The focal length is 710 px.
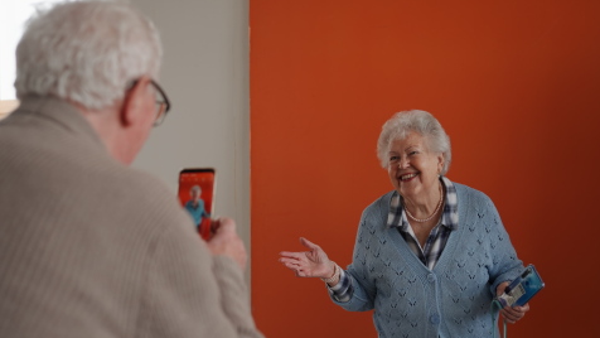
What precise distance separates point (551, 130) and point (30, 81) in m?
2.04

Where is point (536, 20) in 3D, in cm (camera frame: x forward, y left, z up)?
(259, -85, 53)

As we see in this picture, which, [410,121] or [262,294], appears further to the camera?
[262,294]

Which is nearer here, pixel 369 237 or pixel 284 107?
pixel 369 237

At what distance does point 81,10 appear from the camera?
3.42 feet

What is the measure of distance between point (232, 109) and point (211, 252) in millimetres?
2012

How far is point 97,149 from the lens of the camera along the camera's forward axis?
3.21 feet

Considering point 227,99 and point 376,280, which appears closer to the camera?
point 376,280

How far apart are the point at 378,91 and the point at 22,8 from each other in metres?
2.41

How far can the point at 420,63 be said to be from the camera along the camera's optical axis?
2742 millimetres

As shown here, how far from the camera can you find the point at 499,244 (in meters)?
2.37

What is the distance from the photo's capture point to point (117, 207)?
2.94 ft

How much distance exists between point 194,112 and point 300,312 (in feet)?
3.22

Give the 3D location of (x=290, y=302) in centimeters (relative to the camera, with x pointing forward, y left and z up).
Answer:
(297, 4, -56)

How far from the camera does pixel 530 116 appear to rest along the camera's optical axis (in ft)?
8.57

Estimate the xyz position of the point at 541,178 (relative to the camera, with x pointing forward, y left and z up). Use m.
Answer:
(2.62, -0.88, -0.03)

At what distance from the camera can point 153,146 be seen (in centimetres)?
320

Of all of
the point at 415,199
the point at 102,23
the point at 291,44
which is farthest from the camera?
the point at 291,44

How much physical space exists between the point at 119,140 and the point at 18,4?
3.46 m

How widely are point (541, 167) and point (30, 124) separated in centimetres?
206

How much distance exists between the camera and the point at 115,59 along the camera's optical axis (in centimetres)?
101

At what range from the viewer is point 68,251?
2.86ft

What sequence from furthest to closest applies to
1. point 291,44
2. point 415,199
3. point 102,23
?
point 291,44 → point 415,199 → point 102,23
